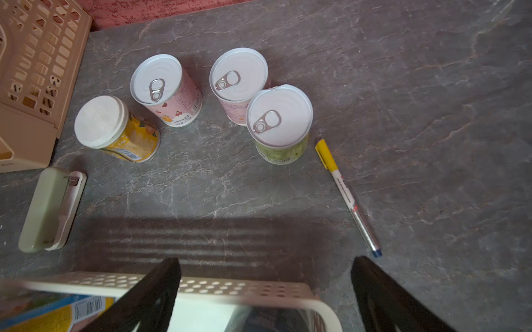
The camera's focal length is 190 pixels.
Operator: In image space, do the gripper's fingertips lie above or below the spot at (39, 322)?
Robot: above
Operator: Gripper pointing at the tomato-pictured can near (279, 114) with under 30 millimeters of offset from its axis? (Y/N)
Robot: N
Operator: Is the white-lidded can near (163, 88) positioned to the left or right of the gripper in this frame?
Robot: left
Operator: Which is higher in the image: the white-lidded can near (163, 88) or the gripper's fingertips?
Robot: the white-lidded can near (163, 88)
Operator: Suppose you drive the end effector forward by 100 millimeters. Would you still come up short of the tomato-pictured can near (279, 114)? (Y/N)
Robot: Y
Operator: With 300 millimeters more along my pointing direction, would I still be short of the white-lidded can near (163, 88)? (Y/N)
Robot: N
